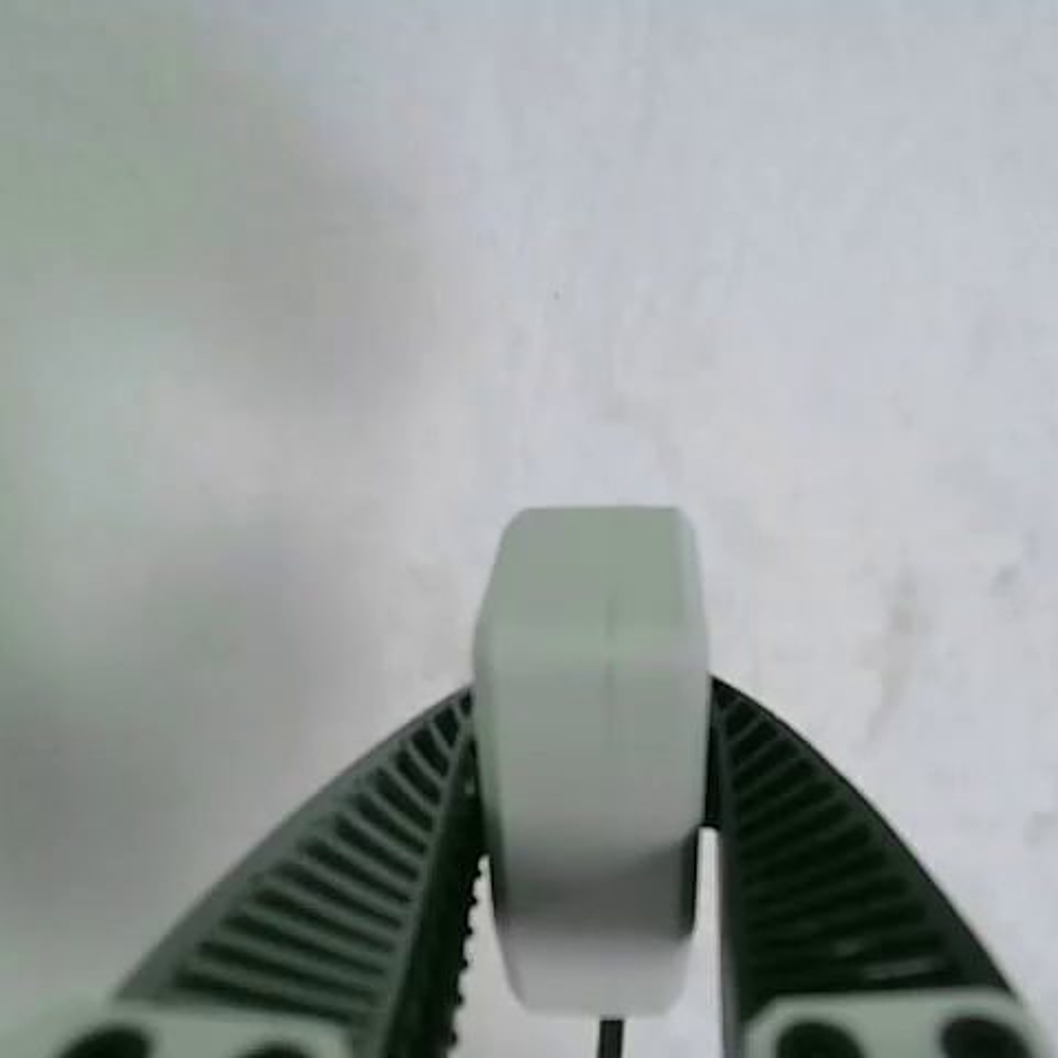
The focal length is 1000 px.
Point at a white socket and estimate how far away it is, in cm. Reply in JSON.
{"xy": [589, 772], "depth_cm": 10.2}
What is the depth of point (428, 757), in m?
0.113
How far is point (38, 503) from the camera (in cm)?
18.8
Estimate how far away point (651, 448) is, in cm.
18.0
